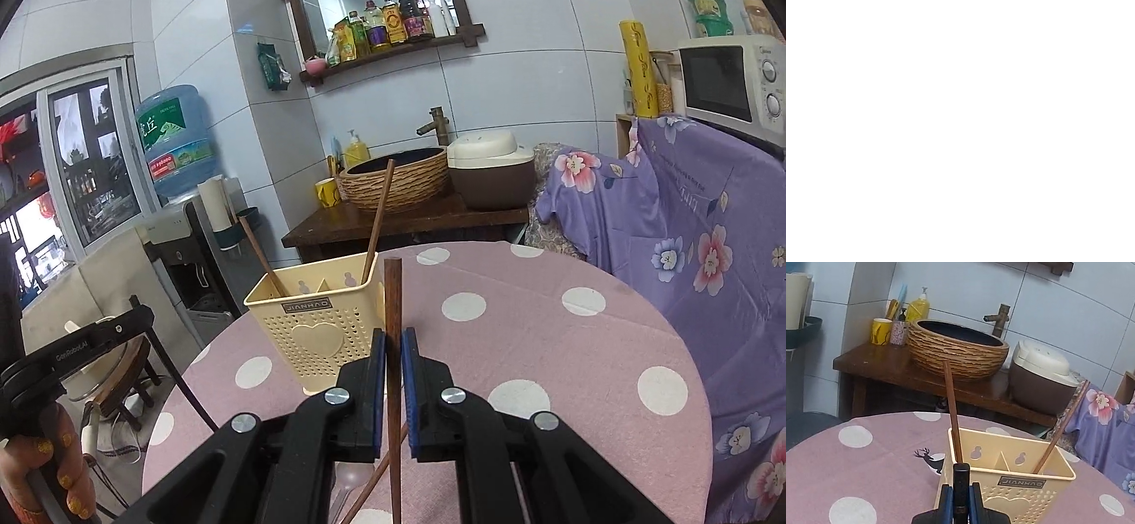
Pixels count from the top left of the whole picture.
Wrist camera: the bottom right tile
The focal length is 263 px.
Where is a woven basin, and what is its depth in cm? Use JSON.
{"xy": [958, 349], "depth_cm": 80.2}
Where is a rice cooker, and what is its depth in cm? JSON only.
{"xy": [1041, 383], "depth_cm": 77.1}
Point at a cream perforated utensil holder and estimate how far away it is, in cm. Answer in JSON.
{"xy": [1005, 492], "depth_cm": 26.4}
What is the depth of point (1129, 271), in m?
0.948
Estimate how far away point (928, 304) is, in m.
1.100
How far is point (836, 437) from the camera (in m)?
0.465
